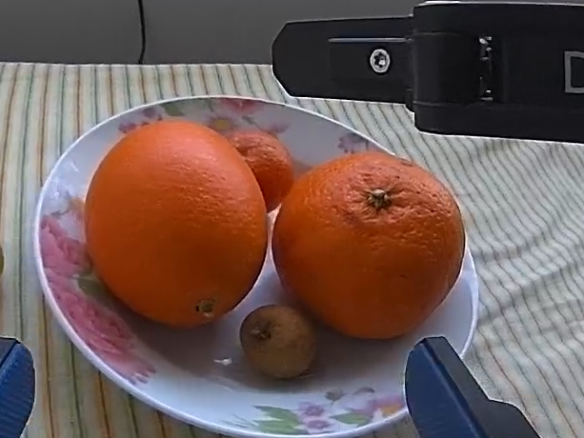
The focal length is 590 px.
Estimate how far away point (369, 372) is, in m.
0.20
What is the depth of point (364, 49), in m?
0.12
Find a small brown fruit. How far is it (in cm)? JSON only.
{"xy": [276, 331], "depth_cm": 19.5}
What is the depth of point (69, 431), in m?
0.18
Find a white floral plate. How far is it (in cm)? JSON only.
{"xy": [191, 374], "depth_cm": 18.6}
